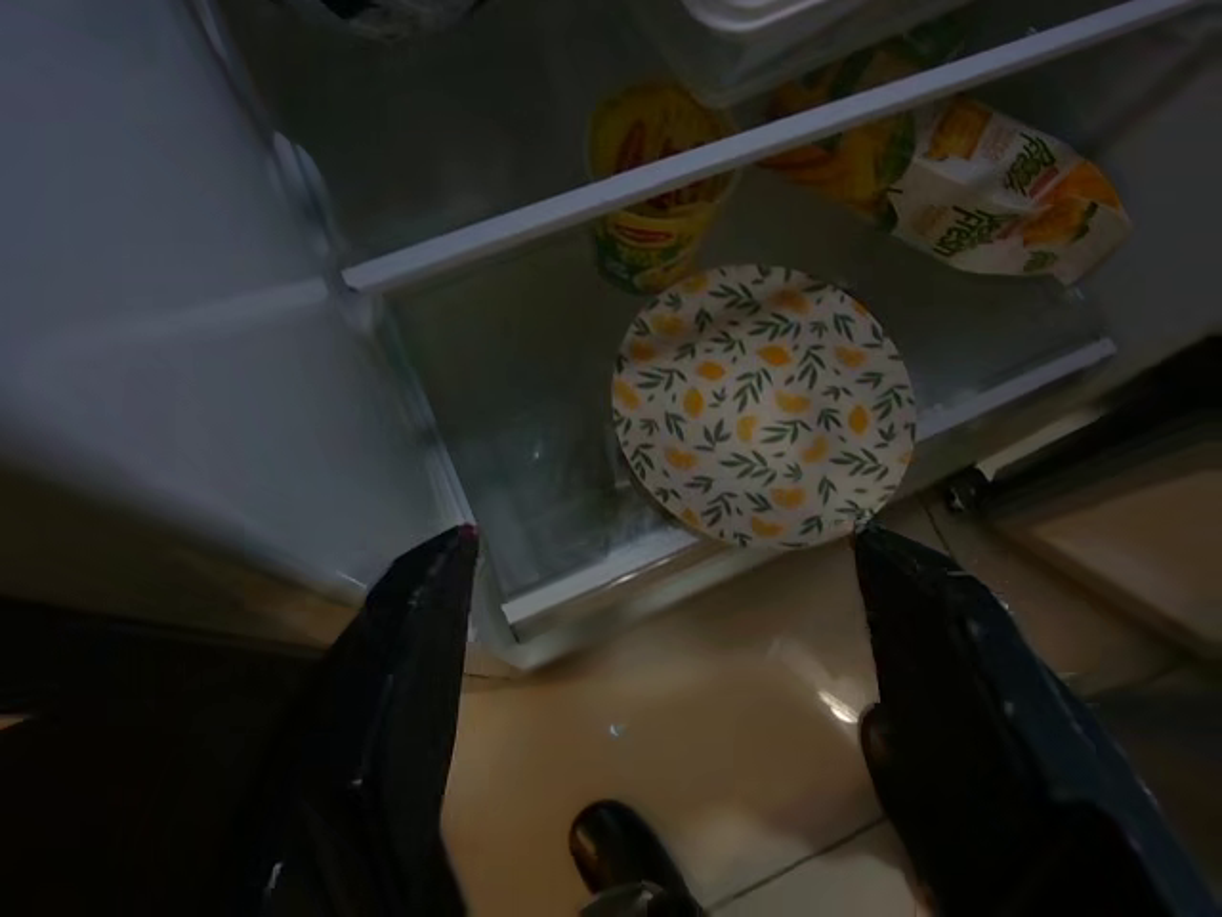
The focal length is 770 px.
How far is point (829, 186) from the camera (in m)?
0.35
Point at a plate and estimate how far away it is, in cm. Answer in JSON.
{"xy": [764, 405], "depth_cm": 33.4}
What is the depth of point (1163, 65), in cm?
29.0
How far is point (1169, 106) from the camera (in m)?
0.29
